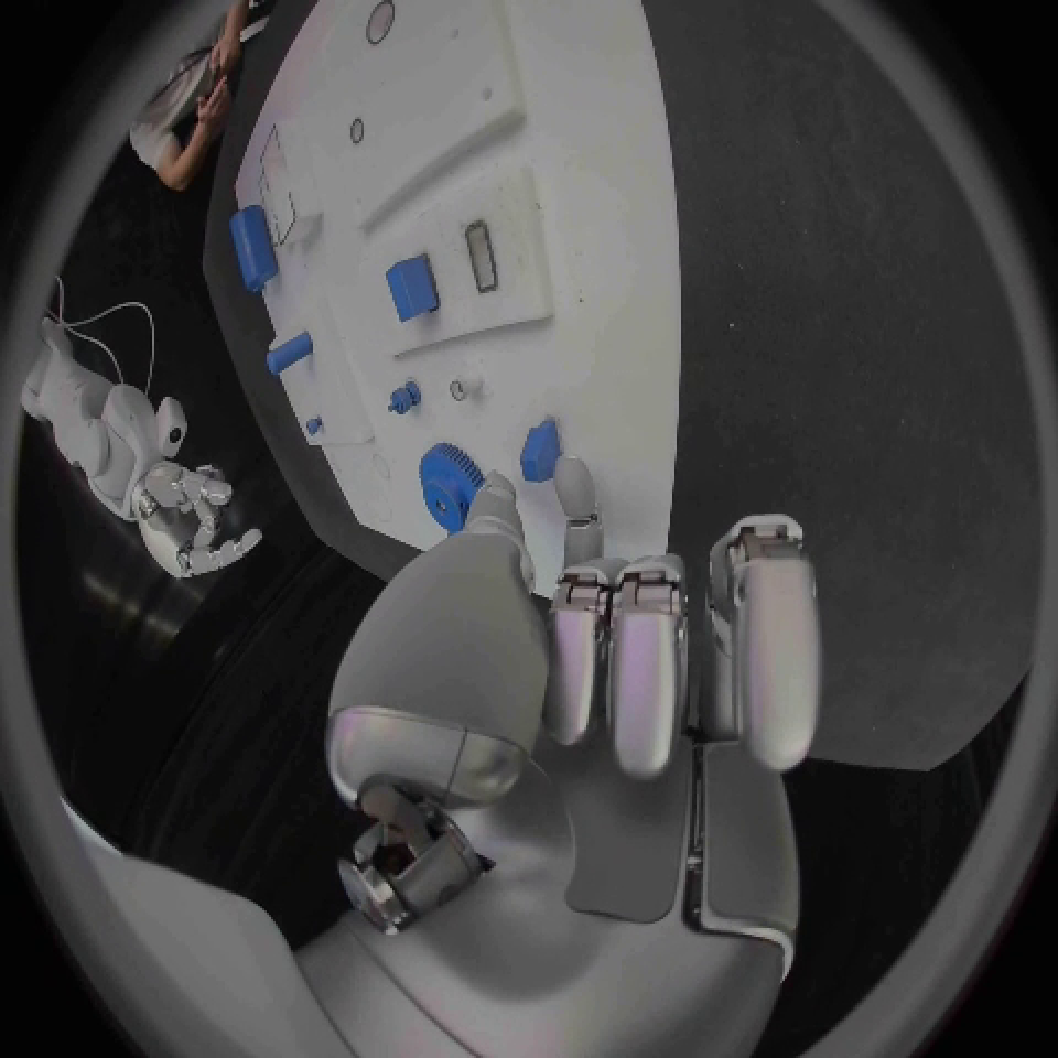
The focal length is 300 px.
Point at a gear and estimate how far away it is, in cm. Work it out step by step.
Position in the image: (450, 483)
Opposite edges: (432, 515), (460, 451)
Span in pixels = √((460 - 432)² + (515 - 451)²) = 70 px
True span ≈ 4.7 cm
Distance = focal length × true span / span in pixels = 300 × 4.7 / 70 = 20.1 cm
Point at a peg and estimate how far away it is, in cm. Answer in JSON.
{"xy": [541, 452], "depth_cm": 13.4}
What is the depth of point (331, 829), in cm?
55.4
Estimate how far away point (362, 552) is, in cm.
45.1
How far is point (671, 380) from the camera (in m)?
0.10
